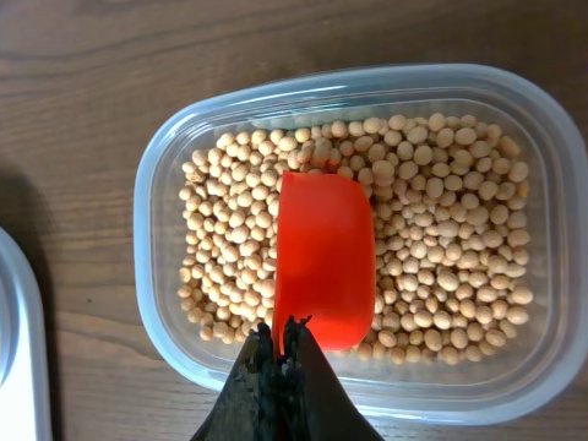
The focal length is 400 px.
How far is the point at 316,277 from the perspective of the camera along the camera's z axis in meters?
0.113

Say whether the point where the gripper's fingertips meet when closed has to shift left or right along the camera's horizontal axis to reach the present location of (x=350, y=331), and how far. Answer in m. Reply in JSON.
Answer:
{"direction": "right", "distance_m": 0.023}

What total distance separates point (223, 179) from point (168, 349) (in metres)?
0.074

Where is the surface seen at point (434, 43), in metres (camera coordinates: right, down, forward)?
(0.068, -0.087, 0.198)

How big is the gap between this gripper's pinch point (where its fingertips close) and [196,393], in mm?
169

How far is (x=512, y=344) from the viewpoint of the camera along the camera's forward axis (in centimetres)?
14.1

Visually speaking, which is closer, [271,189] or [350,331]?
[350,331]

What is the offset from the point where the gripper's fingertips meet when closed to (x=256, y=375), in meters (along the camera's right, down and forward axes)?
(0.000, -0.007, -0.024)

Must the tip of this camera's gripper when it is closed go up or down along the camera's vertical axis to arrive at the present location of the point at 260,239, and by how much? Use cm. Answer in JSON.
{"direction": "up", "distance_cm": 2.6}

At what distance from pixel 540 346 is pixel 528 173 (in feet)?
0.186

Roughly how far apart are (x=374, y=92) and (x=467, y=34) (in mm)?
88

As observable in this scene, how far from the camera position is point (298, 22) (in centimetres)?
21.7

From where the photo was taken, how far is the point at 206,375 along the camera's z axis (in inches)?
6.11

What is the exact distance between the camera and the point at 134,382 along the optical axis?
0.252 metres

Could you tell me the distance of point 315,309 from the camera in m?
0.112

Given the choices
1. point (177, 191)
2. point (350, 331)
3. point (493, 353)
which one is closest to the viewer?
point (350, 331)

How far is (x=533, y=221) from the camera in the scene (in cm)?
13.8

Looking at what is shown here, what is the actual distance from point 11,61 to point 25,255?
14.5 centimetres

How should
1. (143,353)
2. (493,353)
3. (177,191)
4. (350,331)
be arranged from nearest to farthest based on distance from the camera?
1. (350,331)
2. (493,353)
3. (177,191)
4. (143,353)

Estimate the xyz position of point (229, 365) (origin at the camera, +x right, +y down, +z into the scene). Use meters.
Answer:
(-0.026, 0.058, 0.158)

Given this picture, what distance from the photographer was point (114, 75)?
25.2cm

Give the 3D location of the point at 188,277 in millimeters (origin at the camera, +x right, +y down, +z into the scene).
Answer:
(-47, 25, 171)

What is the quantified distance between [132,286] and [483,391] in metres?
0.203

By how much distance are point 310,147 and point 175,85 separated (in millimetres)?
124

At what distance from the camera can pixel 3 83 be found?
0.926 feet

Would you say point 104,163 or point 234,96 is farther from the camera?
point 104,163

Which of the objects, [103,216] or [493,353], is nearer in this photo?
[493,353]
